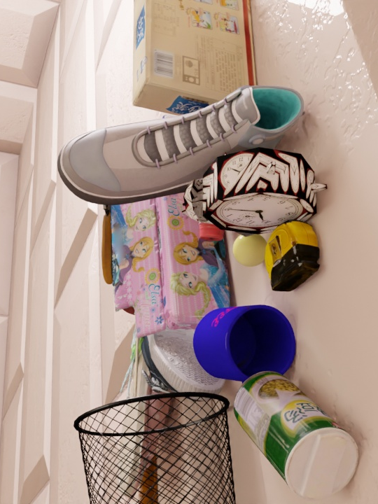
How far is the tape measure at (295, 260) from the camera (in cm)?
65.8
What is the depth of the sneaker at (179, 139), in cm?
69.0
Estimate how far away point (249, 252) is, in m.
0.717
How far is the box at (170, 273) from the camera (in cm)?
84.9
